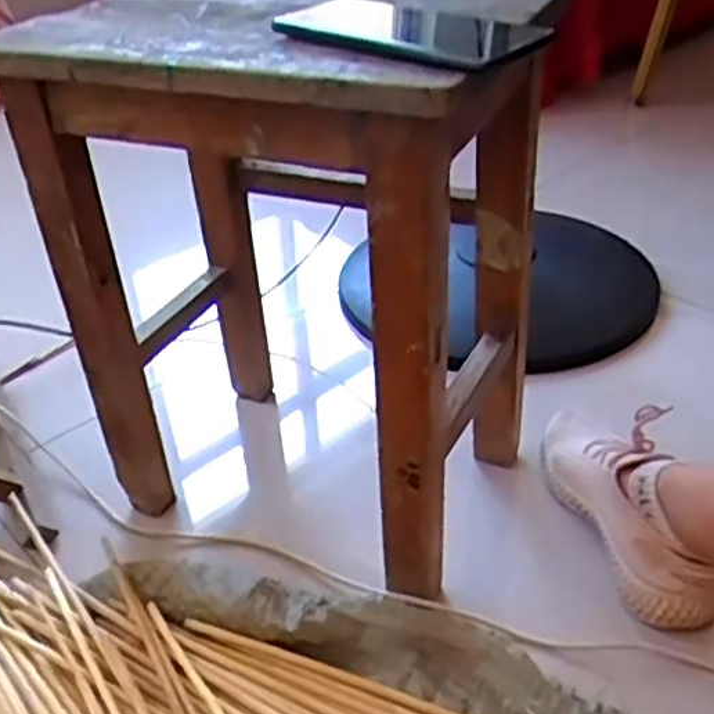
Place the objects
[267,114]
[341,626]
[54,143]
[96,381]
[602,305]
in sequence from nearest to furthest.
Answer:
1. [267,114]
2. [54,143]
3. [341,626]
4. [96,381]
5. [602,305]

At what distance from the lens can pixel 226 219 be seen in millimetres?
795

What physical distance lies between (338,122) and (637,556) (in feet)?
1.44

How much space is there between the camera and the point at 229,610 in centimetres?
63.5

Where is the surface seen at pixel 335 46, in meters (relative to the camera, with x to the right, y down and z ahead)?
(-0.012, -0.173, 0.457)

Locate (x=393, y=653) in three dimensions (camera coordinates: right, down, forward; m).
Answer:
(0.028, 0.228, 0.629)

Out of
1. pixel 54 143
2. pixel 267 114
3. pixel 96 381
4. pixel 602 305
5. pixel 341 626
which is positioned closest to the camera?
pixel 267 114

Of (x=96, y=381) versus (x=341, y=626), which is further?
(x=96, y=381)

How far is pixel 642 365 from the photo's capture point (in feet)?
3.49

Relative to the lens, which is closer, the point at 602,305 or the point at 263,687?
the point at 263,687

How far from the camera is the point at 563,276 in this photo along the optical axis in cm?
113.1

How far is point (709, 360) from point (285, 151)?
2.499 feet

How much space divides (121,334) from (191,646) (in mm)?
257

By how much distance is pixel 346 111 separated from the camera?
435mm

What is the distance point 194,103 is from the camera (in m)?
0.48

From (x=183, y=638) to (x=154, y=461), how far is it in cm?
18.1

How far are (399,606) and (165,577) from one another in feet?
0.64

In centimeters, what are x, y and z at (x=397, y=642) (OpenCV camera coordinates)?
(3.1, 21.9, 62.8)

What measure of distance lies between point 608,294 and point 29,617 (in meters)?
0.81

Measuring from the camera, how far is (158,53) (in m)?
0.49

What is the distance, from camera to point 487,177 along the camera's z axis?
0.65 m

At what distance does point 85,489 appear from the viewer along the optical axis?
2.718ft
